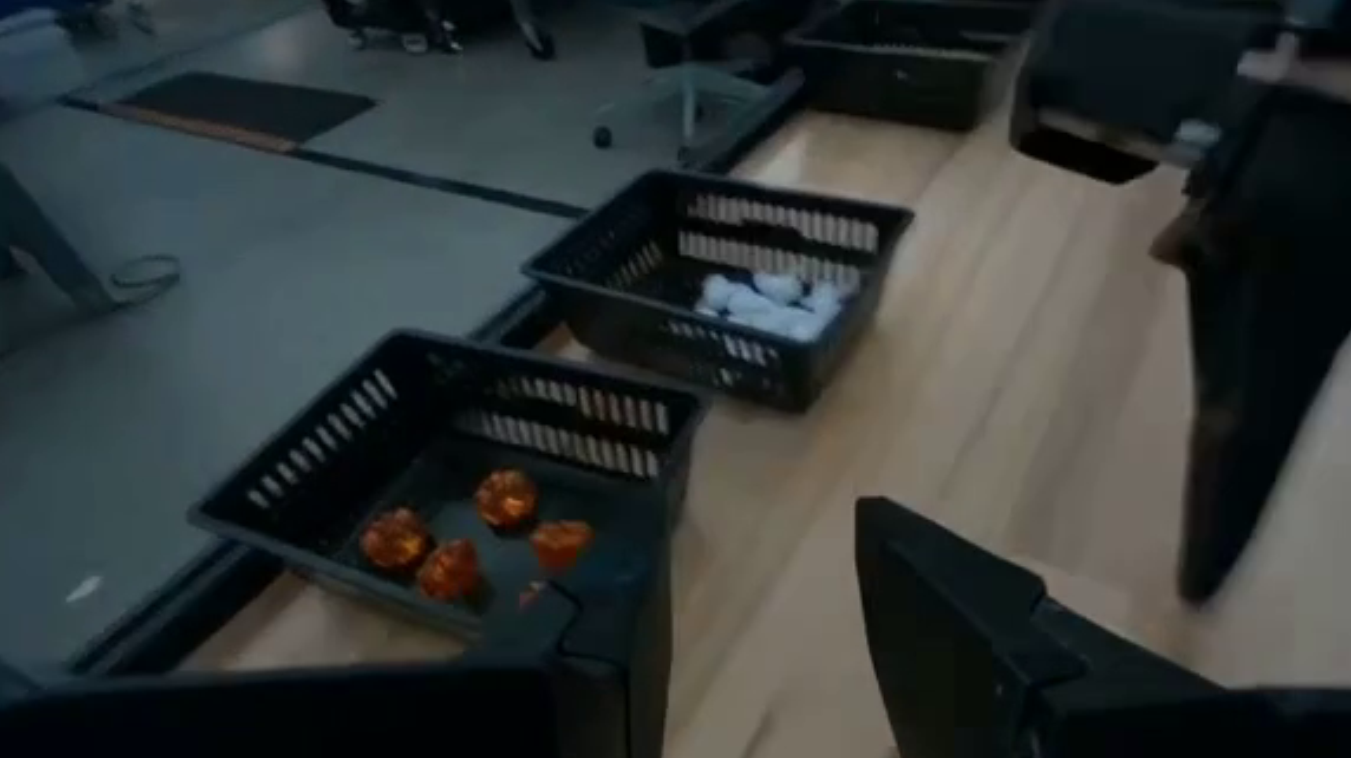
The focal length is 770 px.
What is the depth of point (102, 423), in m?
1.754
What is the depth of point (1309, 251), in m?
0.125
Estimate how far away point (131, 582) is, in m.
1.395
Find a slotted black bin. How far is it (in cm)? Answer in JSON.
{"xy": [688, 227], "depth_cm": 41.8}
